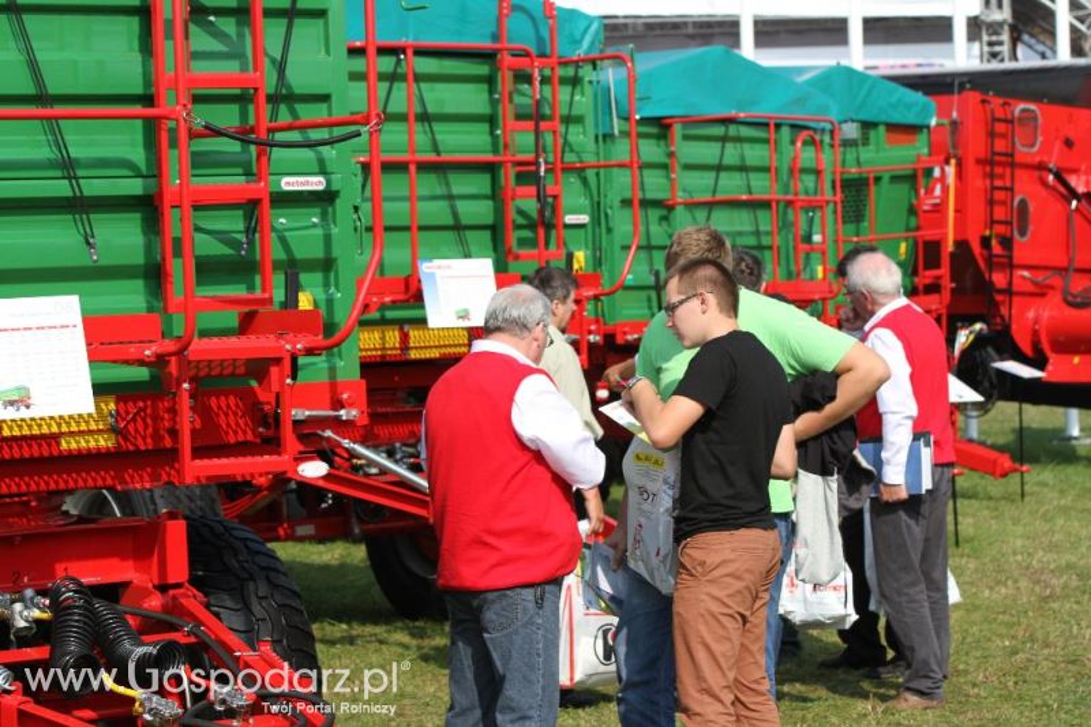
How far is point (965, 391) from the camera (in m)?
17.840
